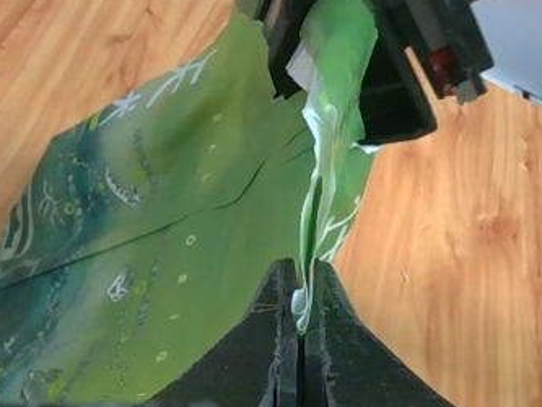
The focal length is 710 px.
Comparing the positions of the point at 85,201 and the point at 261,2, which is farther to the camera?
the point at 85,201

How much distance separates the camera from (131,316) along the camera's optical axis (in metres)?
0.234

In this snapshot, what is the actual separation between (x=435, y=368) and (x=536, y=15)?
1.223 ft

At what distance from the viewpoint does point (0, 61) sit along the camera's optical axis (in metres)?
0.467

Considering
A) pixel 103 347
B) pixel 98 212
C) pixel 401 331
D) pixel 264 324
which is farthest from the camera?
pixel 401 331

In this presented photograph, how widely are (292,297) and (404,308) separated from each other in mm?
389

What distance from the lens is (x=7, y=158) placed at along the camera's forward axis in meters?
0.437

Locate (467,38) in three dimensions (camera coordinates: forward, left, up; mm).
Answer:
(210, -60, 50)

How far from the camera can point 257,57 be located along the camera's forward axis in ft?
0.828

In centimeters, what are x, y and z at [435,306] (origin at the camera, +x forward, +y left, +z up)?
(50.4, -11.9, -7.4)

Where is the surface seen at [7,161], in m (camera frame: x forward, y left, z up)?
(0.436, 0.160, 0.025)

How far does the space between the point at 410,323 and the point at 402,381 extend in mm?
417

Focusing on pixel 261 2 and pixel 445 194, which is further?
pixel 445 194

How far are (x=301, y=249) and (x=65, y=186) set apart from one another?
0.199 m

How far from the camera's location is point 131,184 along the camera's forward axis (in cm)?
28.4

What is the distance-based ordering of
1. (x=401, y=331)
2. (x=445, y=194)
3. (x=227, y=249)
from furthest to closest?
(x=445, y=194)
(x=401, y=331)
(x=227, y=249)

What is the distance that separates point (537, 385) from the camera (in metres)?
0.505

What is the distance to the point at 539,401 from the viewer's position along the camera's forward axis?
497 millimetres

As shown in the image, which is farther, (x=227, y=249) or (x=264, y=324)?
(x=227, y=249)

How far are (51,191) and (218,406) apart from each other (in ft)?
0.853

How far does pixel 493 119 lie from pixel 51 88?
1.238 feet

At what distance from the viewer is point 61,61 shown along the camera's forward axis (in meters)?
0.484

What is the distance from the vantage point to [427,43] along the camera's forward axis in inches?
8.75
